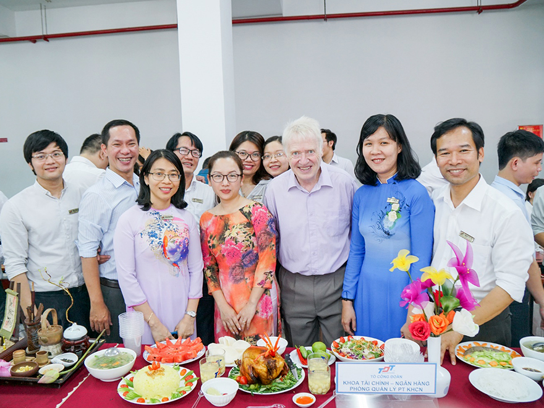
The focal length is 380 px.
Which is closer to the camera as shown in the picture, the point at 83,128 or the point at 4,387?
the point at 4,387

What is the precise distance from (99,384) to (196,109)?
2.44 meters

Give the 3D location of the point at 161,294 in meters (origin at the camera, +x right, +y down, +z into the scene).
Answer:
(-0.62, 0.51, 2.11)

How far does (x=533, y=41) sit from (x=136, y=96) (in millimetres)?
5940

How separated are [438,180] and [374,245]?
5.58ft

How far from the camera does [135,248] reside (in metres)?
2.08

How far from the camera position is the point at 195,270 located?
2199 mm

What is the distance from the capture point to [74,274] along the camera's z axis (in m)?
2.55

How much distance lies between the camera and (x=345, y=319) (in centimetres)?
230

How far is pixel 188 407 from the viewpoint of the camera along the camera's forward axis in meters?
1.41

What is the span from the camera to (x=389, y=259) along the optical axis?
2.11 m

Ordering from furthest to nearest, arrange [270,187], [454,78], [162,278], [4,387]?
[454,78] > [270,187] > [162,278] > [4,387]

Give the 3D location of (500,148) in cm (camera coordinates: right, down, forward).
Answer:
(167, -41, 281)

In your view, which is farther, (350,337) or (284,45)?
(284,45)

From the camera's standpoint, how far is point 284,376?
1540 millimetres

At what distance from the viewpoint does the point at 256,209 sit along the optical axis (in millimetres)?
2270

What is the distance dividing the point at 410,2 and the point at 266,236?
4.98 m

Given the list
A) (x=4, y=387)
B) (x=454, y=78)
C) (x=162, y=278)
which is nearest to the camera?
(x=4, y=387)

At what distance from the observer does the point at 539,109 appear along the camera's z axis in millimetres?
5572

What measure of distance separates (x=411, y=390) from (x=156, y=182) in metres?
1.57

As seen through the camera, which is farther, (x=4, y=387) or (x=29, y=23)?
(x=29, y=23)

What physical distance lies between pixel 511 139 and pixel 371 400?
7.22ft

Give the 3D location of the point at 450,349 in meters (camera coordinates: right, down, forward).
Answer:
(0.76, 0.62, 1.64)
